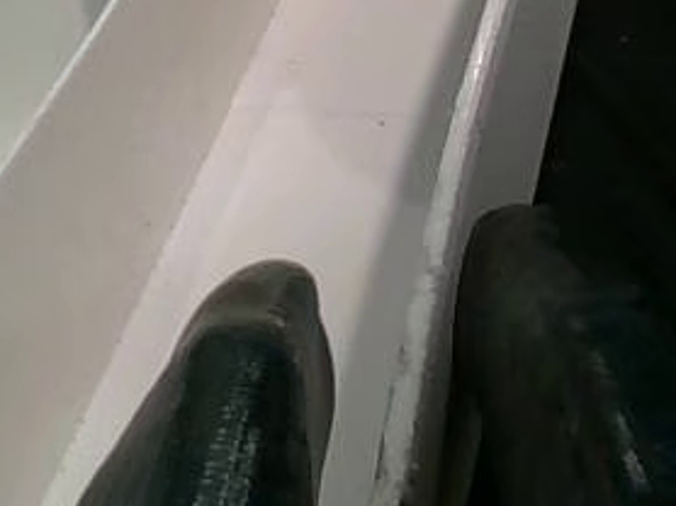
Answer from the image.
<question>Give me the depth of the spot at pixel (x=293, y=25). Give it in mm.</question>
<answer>185 millimetres</answer>
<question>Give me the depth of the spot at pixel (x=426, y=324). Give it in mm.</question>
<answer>87 millimetres</answer>
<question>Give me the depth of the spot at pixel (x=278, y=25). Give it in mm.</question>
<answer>186 millimetres</answer>
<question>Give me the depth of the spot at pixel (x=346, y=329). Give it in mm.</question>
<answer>138 millimetres</answer>
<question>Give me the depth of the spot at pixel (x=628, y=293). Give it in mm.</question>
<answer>78 millimetres</answer>
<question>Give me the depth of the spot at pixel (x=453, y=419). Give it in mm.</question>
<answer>91 millimetres</answer>
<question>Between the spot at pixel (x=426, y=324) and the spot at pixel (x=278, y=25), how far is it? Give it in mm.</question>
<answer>112 millimetres</answer>
